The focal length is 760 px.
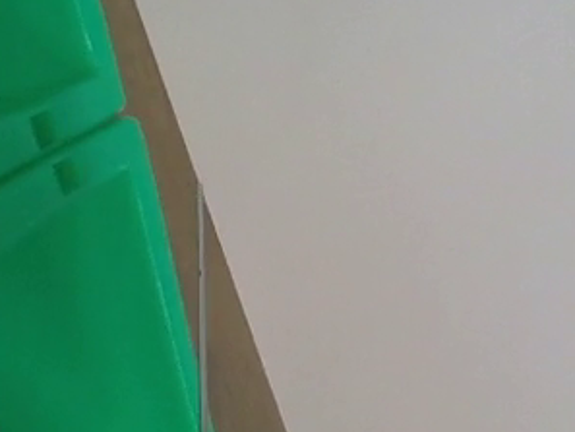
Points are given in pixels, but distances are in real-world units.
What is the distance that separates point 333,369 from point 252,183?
0.13m

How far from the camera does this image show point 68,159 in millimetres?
150

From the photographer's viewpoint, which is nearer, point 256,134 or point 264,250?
point 256,134

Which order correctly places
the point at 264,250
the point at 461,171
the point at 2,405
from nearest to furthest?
the point at 2,405
the point at 461,171
the point at 264,250

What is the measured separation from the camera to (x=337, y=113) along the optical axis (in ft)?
1.19

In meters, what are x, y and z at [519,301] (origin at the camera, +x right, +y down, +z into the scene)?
(0.116, 0.044, 0.396)

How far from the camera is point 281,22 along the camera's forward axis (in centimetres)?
34.6

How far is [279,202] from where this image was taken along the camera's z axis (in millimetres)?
400

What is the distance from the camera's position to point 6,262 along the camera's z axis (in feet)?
0.61

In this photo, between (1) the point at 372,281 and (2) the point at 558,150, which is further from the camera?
(1) the point at 372,281

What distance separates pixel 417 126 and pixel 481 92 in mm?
31

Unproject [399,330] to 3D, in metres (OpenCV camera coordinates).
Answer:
(0.061, 0.064, 0.427)

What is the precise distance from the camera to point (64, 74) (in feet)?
0.55

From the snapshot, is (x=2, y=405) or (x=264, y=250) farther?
(x=264, y=250)

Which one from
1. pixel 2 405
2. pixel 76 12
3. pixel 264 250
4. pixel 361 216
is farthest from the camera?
pixel 264 250

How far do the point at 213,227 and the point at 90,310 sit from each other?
0.23 m

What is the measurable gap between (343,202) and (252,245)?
60mm

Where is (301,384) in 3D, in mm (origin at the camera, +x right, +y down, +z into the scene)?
(8, 105, 470)

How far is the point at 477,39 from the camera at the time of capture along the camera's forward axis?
0.33m

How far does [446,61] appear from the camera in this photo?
338mm

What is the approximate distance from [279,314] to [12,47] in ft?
0.97

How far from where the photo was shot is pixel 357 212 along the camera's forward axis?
39.1 centimetres

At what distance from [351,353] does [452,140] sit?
0.15 metres
